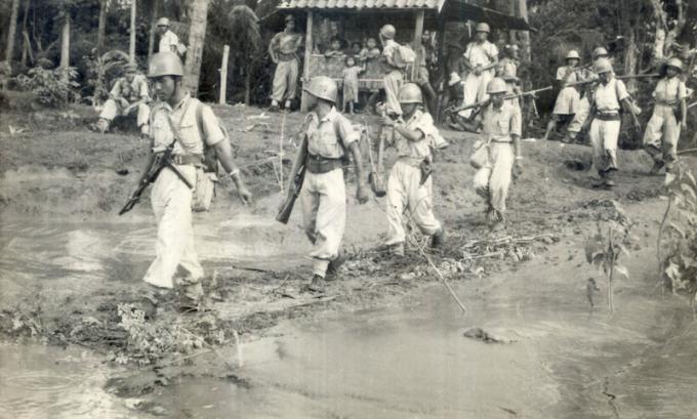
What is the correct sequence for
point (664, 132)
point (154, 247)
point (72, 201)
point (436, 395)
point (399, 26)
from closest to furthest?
point (436, 395), point (154, 247), point (72, 201), point (664, 132), point (399, 26)

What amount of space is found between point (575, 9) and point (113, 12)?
33.8 feet

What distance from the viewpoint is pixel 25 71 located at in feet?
52.5

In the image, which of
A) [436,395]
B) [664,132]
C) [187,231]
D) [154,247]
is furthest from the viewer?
[664,132]

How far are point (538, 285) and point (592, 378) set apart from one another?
2.40 meters

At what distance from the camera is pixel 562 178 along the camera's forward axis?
1338 centimetres

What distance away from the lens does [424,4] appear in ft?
47.3

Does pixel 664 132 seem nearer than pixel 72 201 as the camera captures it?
No

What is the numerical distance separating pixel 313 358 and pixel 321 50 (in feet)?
36.9

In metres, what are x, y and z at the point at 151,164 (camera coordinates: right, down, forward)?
(-1.48, -0.34, 6.38)

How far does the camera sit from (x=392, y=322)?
6414 mm

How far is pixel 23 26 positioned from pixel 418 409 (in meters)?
16.1

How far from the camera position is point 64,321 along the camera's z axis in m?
6.16

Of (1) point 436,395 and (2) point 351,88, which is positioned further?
(2) point 351,88

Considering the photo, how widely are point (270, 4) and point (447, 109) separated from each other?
6159 millimetres

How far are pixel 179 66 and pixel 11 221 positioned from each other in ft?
15.2

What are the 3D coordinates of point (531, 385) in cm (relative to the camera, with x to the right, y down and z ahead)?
(110, 106, 510)

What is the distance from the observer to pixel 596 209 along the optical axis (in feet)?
34.6

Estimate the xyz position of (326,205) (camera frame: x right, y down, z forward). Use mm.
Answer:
(-189, -35, 7297)

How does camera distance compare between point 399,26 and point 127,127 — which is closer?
point 127,127

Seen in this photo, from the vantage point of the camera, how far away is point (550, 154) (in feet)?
46.0

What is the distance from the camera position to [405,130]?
8.37 meters

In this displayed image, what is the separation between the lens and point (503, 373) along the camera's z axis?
17.4ft
